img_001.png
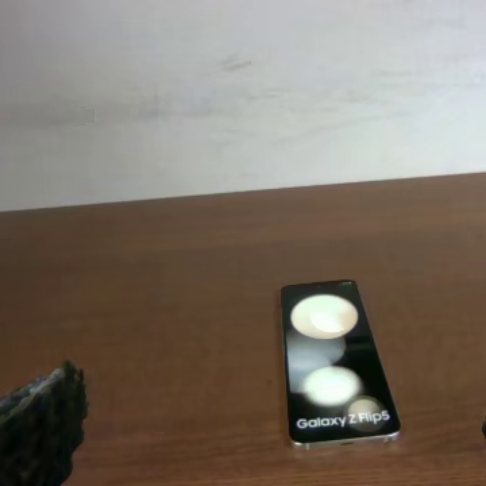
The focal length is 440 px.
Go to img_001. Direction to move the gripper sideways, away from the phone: left.
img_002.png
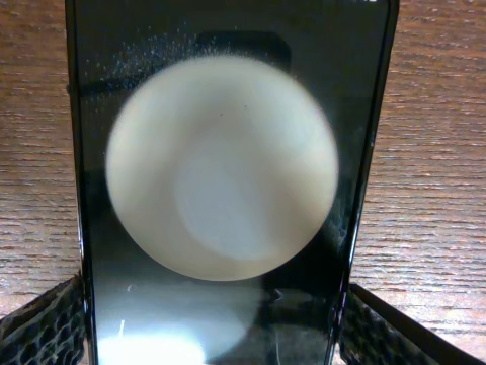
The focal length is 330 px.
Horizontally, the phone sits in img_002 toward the left.
